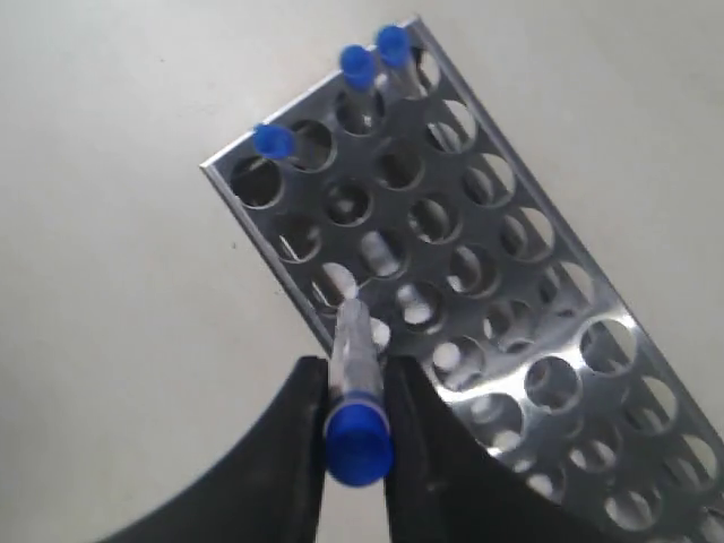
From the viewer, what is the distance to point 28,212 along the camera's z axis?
31.5 centimetres

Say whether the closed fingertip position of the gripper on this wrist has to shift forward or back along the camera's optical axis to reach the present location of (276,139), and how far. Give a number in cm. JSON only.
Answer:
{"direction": "forward", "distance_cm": 7.6}

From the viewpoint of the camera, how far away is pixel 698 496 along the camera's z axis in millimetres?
216

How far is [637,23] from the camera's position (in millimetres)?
314

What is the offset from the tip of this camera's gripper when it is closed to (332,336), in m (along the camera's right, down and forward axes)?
(-0.011, 0.004, 0.103)

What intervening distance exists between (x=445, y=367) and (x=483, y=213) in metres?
0.064

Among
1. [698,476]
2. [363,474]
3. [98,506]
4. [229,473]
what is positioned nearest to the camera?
[229,473]

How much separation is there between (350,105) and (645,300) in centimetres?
19.8

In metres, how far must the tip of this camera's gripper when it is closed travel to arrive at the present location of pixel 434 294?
0.109

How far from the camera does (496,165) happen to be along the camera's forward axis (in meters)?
0.225

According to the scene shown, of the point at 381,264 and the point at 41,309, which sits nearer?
the point at 381,264

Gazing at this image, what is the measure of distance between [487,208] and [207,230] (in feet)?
0.532

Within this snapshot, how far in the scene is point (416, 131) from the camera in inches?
8.89

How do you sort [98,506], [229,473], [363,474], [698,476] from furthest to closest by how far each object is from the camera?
[98,506] > [698,476] > [363,474] > [229,473]

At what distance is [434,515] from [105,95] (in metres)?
0.317

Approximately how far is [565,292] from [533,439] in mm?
59

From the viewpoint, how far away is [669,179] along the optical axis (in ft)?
1.013

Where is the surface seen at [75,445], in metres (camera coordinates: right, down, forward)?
(-0.156, 0.108, 0.308)

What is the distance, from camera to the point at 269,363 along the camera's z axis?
0.307 m

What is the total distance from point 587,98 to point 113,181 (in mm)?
268

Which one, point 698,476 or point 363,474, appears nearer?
point 363,474

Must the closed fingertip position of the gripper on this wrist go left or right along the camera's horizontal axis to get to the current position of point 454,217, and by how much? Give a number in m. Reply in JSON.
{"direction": "right", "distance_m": 0.038}

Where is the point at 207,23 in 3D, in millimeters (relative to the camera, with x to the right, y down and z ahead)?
(-87, -127, 318)

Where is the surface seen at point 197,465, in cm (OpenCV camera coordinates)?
(-8.9, 11.9, 30.6)

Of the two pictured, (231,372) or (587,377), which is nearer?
(587,377)

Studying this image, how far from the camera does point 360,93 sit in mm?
225

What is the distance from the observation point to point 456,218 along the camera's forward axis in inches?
8.87
